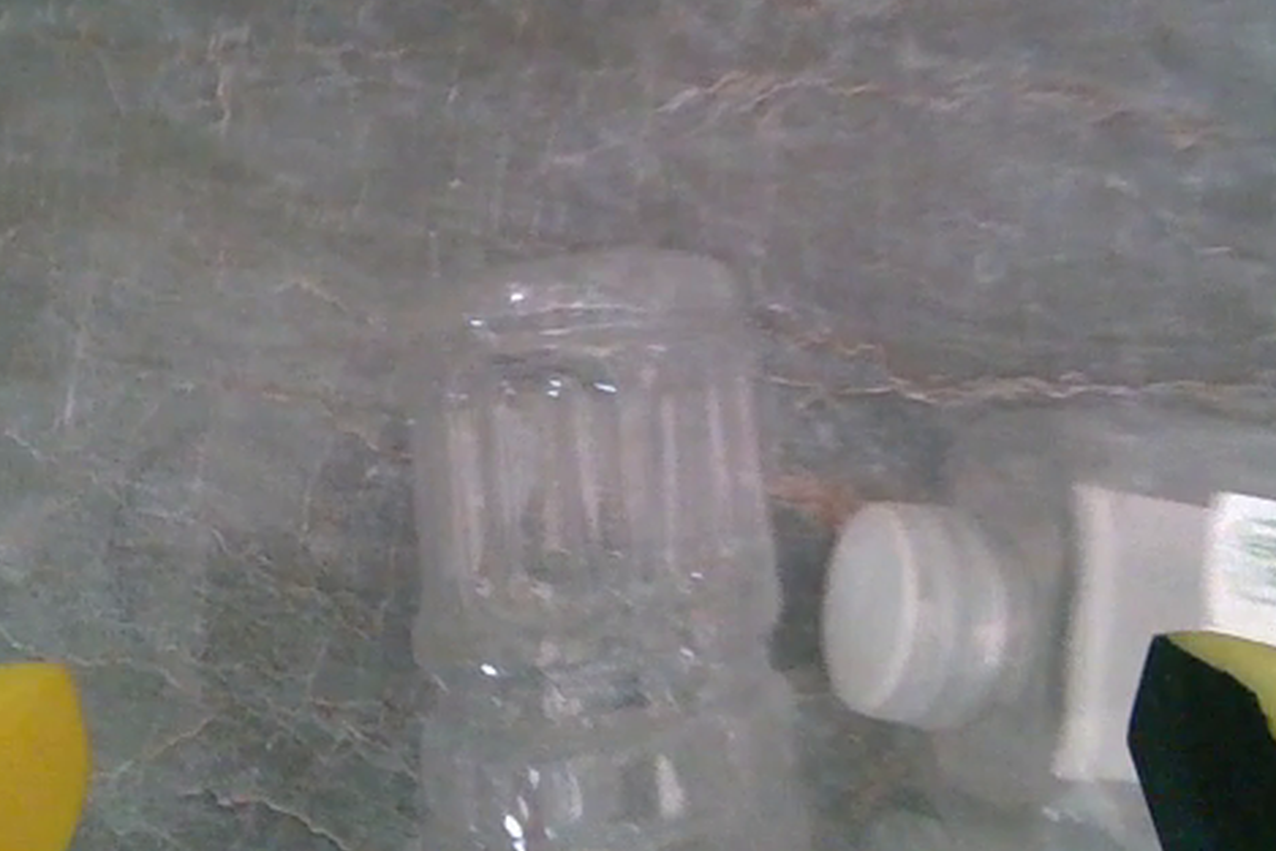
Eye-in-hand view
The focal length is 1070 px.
Q1. Take the bottle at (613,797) as the reference point: in the frame, is the white cap at (915,604) up or down from it? Answer in JSON.
A1. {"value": "up"}

Q2. If the robot picked up the white cap at (915,604), would it need to carry it left or right to reach the bottle? Answer in JSON.
A2. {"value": "left"}

Q3. The white cap at (915,604) narrower than 2.1 cm? Answer in JSON.
A3. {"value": false}

